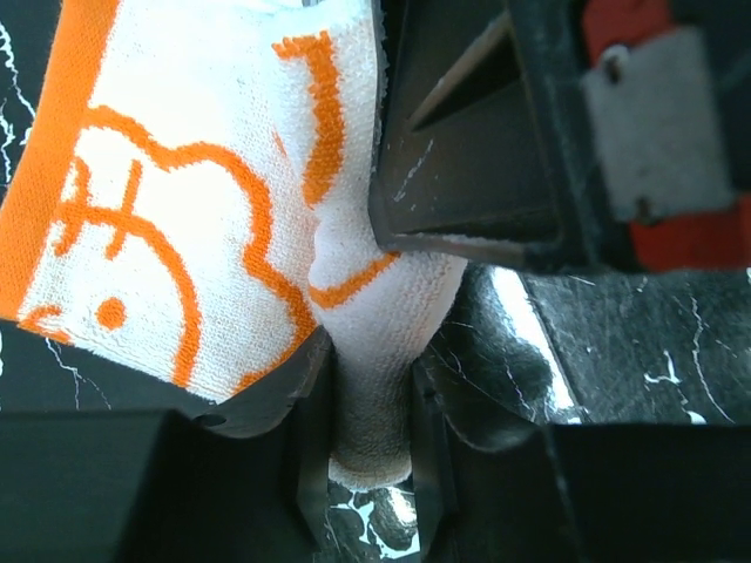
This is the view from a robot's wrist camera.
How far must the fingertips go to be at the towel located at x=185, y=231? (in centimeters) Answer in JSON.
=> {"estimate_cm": 7.2}
